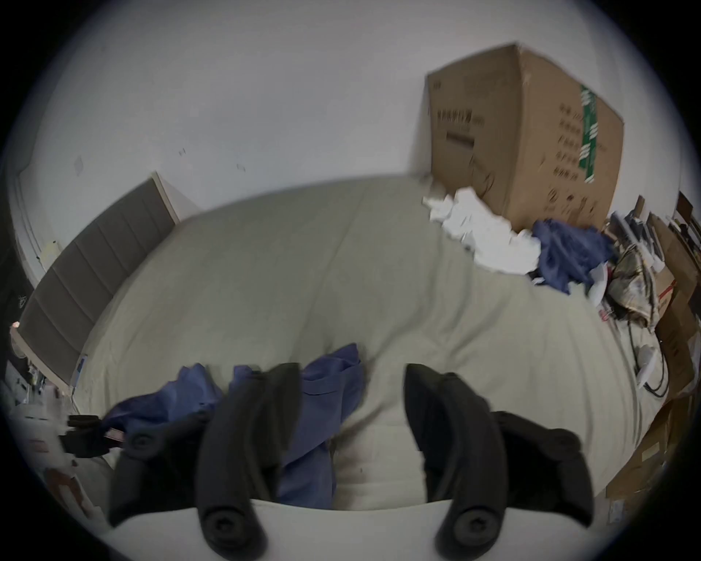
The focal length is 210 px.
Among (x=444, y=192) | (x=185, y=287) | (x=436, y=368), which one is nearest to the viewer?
(x=436, y=368)

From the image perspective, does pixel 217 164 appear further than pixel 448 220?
Yes

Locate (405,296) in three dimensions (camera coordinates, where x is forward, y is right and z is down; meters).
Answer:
(0.341, 0.092, 0.026)

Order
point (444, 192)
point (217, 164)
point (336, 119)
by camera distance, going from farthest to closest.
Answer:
point (217, 164) → point (336, 119) → point (444, 192)

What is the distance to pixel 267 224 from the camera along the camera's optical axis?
24.77 inches

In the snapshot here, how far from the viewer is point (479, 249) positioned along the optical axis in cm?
36.6

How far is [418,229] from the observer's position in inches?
19.18

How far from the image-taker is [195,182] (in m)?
0.87

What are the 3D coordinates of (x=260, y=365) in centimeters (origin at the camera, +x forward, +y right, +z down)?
(27.8, -13.4, 12.7)

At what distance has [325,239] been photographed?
50.4 centimetres

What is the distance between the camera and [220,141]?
2.432 feet

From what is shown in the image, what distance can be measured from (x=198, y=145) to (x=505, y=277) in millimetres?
1352

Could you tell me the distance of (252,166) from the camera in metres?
0.86

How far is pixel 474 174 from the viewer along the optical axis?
493 mm

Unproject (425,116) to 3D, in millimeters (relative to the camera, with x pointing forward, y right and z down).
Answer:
(696, 334, -734)

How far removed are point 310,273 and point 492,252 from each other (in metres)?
0.38

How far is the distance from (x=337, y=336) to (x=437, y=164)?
0.85 meters

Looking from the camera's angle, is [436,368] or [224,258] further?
[224,258]

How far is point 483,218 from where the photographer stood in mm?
418

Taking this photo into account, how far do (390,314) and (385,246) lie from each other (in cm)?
18.6

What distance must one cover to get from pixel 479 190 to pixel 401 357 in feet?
1.71

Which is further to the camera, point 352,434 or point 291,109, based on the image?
point 291,109

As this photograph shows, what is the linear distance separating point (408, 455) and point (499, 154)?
60.2 cm
